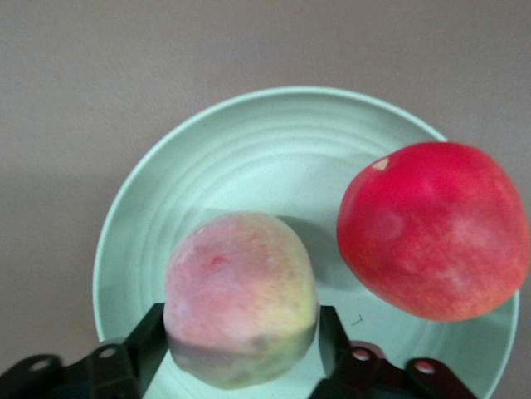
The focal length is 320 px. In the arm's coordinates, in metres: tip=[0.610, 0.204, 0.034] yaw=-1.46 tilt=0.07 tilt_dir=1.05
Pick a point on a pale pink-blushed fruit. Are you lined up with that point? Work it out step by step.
Pale pink-blushed fruit: pixel (241, 299)
Where the gripper would land: (246, 317)
Offset right in the image ≈ 0.004 m
Offset up in the image ≈ 0.028 m
Image right, in the arm's axes = (cos(yaw), sin(yaw)) = (cos(-1.46), sin(-1.46)) = (0.111, -0.994)
Image up, in the arm's axes = (-sin(yaw), cos(yaw)) = (0.994, 0.111)
Move = offset right × image right + offset up × image up = 0.004 × (0.111, -0.994) + 0.028 × (0.994, 0.111) = (0.028, -0.001) m
Target = tip + move = (0.610, 0.204) + (0.028, -0.001) = (0.638, 0.203) m
Length of the move = √(0.028² + (-0.001)²) = 0.028 m
Lined up (within 0.02 m)? 0.028 ≥ 0.02, so no
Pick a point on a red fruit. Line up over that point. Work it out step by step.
Red fruit: pixel (436, 233)
Where the gripper would land: (246, 317)
Offset right in the image ≈ 0.074 m
Offset up in the image ≈ 0.051 m
Image right, in the arm's axes = (cos(yaw), sin(yaw)) = (cos(-1.46), sin(-1.46)) = (0.111, -0.994)
Image up, in the arm's axes = (-sin(yaw), cos(yaw)) = (0.994, 0.111)
Move = offset right × image right + offset up × image up = 0.074 × (0.111, -0.994) + 0.051 × (0.994, 0.111) = (0.059, -0.068) m
Target = tip + move = (0.610, 0.204) + (0.059, -0.068) = (0.669, 0.136) m
Length of the move = √(0.059² + (-0.068)²) = 0.090 m
Lined up before the move (within 0.02 m)? 0.090 ≥ 0.02, so no
